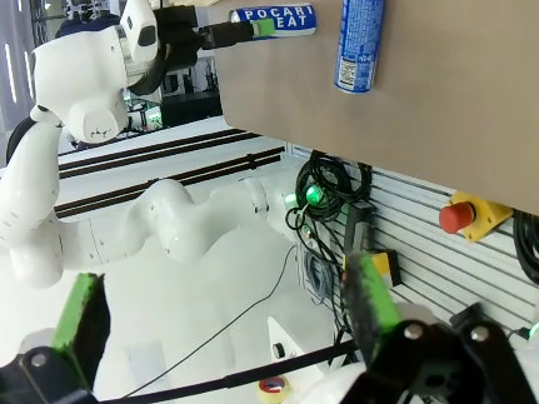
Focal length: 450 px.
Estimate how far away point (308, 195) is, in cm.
102.5
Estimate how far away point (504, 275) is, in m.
0.56
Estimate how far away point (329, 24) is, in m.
0.65
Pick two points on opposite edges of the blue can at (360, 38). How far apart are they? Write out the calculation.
True size: about 5.0 cm
Opposite edges: (339, 36), (379, 40)
Apparent size = sqrt((379 - 339)^2 + (40 - 36)^2) = 40 px
